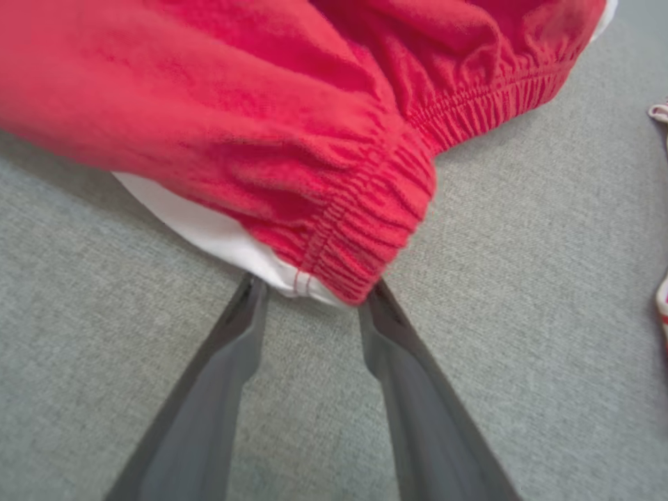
[request] I want to know how far the spot at pixel (136,303) is from the camera. I need it in centimetres. Leave out the unit.
[reply] 10.0
[request] Estimate how far the garment at pixel (201,105) lies from the spot at pixel (136,303) in the physical scene. I need it in centimetres. Leave out the unit.
[reply] 6.2
[request] How far away does the garment at pixel (201,105) sit from the point where this was shot? I need it in centimetres. Leave out the unit.
[reply] 9.2
[request] please estimate depth for the spot at pixel (625,403)
I need it in centimetres. Leave out the unit.
[reply] 12.6
